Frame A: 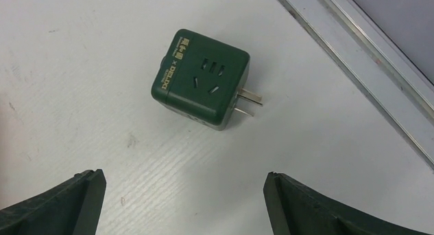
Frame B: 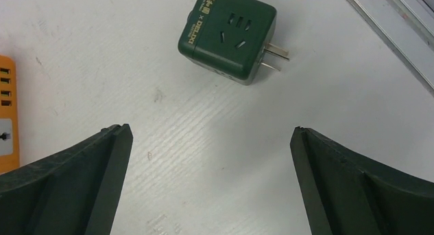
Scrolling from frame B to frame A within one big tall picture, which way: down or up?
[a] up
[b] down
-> [a] up
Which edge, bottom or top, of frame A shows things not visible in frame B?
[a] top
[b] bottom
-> [a] top
